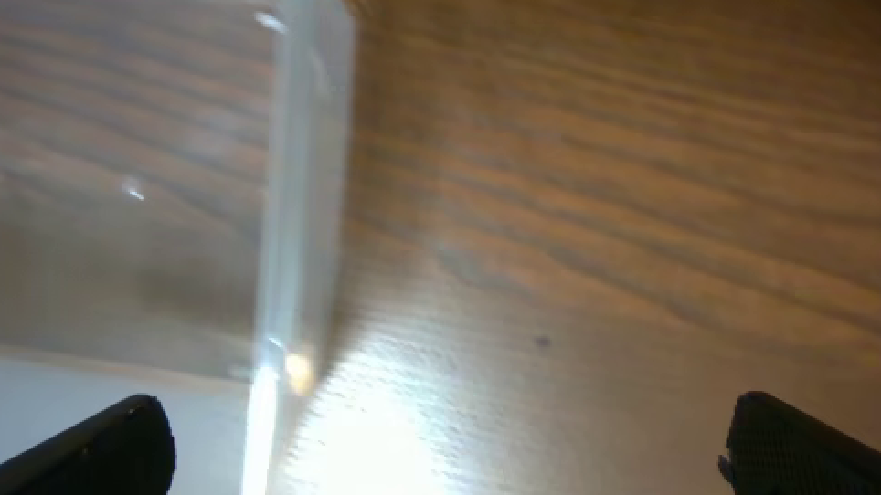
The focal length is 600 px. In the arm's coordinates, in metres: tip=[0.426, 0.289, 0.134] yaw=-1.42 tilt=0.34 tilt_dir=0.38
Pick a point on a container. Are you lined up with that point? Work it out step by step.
Container: pixel (108, 37)
Where the gripper would land: (470, 278)
Error right in the image ≈ -0.148 m
Error up in the image ≈ 0.096 m
Image right, in the arm's axes = (cos(yaw), sin(yaw)) = (cos(-1.42), sin(-1.42)) = (0.150, -0.989)
Image up, in the arm's axes = (-sin(yaw), cos(yaw)) = (0.989, 0.150)
Move = error right × image right + error up × image up = -0.148 × (0.150, -0.989) + 0.096 × (0.989, 0.150) = (0.073, 0.161) m
New position = tip + move = (0.426, 0.289) + (0.073, 0.161) = (0.499, 0.450) m
Length of the move = √(0.073² + 0.161²) = 0.177 m
Lined up (within 0.02 m)? 0.177 ≥ 0.02, so no
